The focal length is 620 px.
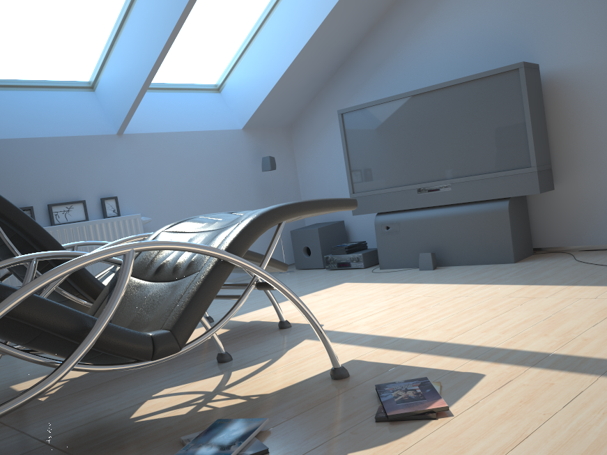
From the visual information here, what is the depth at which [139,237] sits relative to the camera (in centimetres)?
294

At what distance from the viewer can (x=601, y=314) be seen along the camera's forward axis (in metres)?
2.78

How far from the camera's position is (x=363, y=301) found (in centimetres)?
401

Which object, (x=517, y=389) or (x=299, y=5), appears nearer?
(x=517, y=389)

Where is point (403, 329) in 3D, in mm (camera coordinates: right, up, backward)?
(499, -510, -3064)

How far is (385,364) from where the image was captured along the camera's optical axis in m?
2.52

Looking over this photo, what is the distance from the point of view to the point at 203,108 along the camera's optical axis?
20.2ft

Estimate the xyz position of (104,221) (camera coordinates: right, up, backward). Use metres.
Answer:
(-1.62, 0.04, -5.05)

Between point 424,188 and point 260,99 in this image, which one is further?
point 260,99

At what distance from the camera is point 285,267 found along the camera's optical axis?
3687 millimetres

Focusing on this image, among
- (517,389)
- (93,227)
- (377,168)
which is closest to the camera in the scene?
(517,389)

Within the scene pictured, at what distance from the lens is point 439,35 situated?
17.5 ft

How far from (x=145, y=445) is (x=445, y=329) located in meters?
1.53

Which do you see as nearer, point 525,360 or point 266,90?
point 525,360

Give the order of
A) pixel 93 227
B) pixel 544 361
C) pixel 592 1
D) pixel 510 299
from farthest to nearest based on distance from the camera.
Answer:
pixel 93 227 → pixel 592 1 → pixel 510 299 → pixel 544 361

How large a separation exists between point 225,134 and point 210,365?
358cm

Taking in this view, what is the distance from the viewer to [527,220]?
192 inches

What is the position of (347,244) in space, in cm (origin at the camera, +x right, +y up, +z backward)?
(41, -16, -582)

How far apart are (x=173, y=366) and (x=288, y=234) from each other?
3.67 meters

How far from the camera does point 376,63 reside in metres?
5.83

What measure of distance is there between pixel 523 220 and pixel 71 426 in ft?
12.1

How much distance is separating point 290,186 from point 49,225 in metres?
2.65

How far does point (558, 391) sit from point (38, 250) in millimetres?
2151
